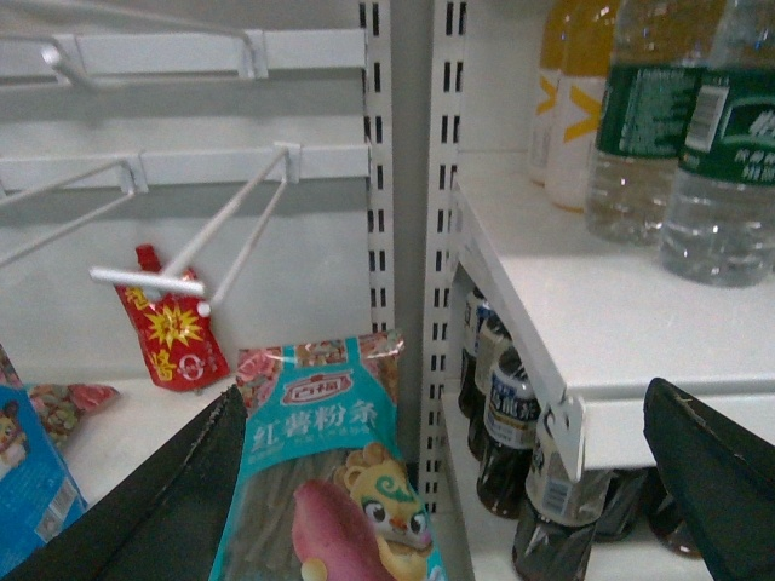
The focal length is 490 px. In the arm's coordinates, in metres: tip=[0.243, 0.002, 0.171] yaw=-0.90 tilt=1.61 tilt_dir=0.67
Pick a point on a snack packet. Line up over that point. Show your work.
Snack packet: pixel (321, 473)
Spot straight below the gripper: below the image
Gap right in the image ≈ -0.075 m
Gap up in the image ≈ 0.209 m
Image right, in the arm's axes = (cos(yaw), sin(yaw)) = (cos(-0.90), sin(-0.90)) = (0.622, -0.783)
Image up, in the arm's axes = (-sin(yaw), cos(yaw)) = (0.783, 0.622)
Move = gap right × image right + gap up × image up = -0.075 × (0.622, -0.783) + 0.209 × (0.783, 0.622) = (0.117, 0.189) m
Target = tip + move = (0.243, 0.002) + (0.117, 0.189) = (0.360, 0.191) m
Length of the move = √(0.117² + 0.189²) = 0.222 m
Already lined up (within 0.02 m)? 0.222 ≥ 0.02, so no
